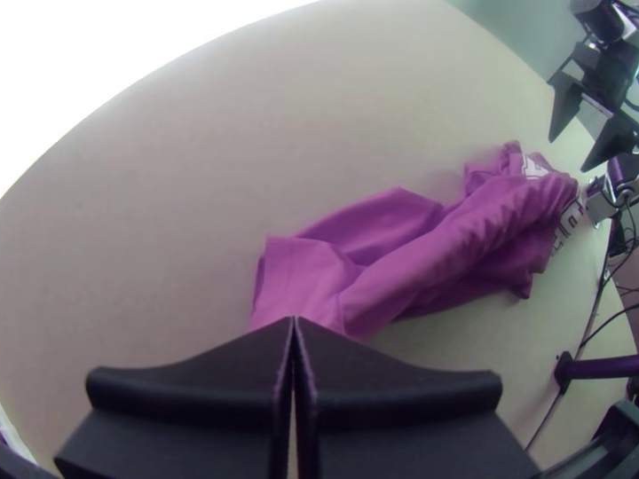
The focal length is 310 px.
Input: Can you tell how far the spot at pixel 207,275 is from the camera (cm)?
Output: 28.5 cm
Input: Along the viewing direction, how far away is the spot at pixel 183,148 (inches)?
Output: 12.8 in
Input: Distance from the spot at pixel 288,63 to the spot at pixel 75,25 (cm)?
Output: 38.8 cm
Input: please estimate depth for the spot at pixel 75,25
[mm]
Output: 291 mm
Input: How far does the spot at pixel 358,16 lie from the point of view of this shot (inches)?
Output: 18.8 in
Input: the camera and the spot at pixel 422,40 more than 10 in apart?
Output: yes
